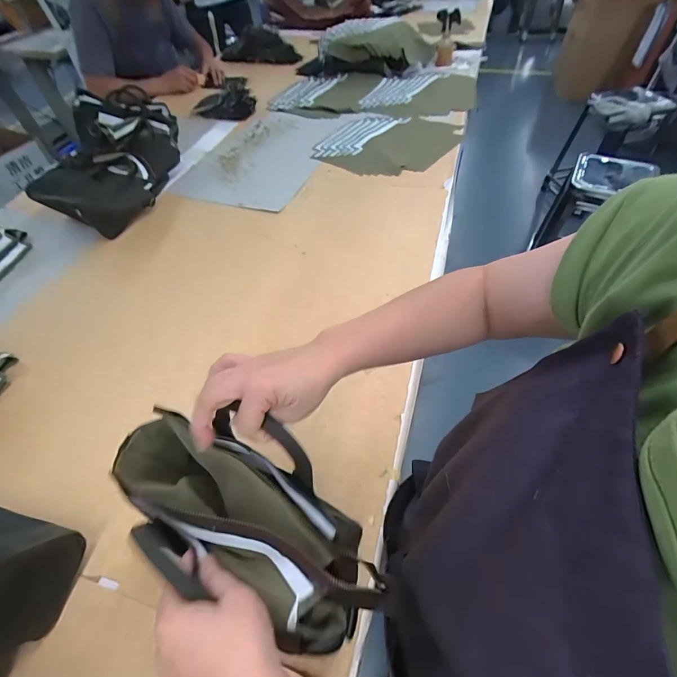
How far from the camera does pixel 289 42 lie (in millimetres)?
1687

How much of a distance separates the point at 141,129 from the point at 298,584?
1176 mm

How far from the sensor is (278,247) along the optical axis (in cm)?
85.5

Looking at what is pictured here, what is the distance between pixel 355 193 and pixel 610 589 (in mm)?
957

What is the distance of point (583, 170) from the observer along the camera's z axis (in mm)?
1363

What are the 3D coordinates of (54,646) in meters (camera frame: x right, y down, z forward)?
(-0.340, 0.370, 0.444)

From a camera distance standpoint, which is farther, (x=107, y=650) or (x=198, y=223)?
(x=198, y=223)

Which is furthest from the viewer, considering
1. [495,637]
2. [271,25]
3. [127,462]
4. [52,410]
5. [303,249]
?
[271,25]

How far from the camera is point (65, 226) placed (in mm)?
940

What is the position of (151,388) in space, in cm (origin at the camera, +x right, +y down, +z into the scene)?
(-34.3, 9.1, 67.7)

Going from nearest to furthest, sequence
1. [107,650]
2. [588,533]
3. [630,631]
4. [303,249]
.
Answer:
[630,631]
[588,533]
[107,650]
[303,249]

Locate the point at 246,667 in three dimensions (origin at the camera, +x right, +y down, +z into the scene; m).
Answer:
(-0.059, 0.211, 0.237)

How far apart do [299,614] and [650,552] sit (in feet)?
0.84

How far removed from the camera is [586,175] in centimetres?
136.9

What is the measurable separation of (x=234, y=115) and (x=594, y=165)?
1345mm

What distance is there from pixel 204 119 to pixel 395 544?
4.799ft

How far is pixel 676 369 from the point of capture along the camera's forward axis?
6.92 inches

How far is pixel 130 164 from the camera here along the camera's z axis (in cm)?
98.5

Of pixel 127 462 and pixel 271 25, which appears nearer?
pixel 127 462

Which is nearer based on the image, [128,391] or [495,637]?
[495,637]

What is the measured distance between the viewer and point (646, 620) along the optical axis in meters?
0.13

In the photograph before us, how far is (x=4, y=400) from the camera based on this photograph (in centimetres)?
65.4

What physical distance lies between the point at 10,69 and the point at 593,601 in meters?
2.95
